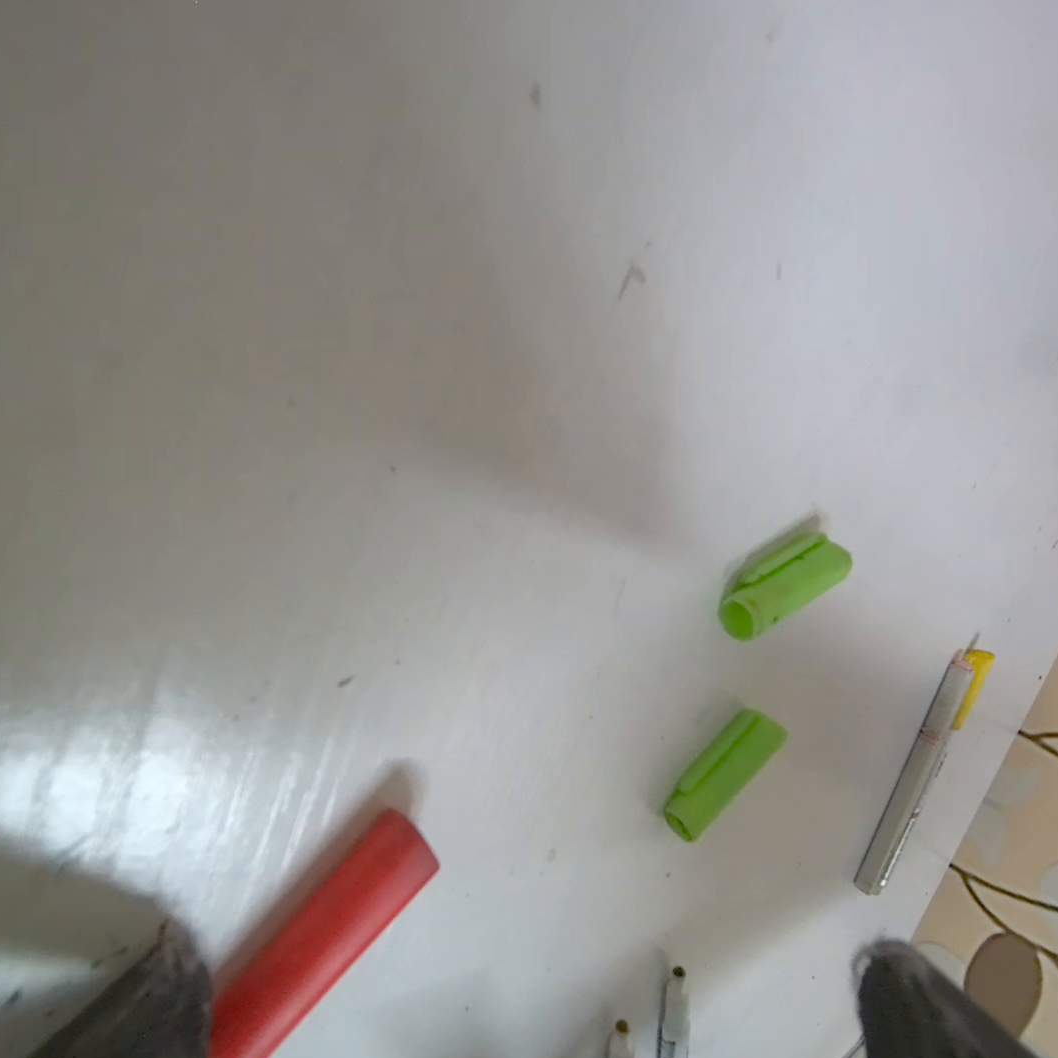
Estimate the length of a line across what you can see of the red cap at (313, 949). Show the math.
Physical size ≈ 1.3 cm
Edge pixels: (285, 924), (342, 975)
Apparent size = √((342 − 285)² + (975 − 924)²) = 76 px
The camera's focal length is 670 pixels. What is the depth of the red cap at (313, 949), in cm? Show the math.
Depth = focal length × physical size / apparent size = 670 × 1.3 / 76 = 11.5 cm
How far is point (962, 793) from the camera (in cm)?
49.7
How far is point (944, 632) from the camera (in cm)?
30.2
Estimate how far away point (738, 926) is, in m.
0.257
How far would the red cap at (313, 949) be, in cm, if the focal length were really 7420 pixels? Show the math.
Depth = focal length × physical size / apparent size = 7420 × 1.3 / 76 = 126.9 cm
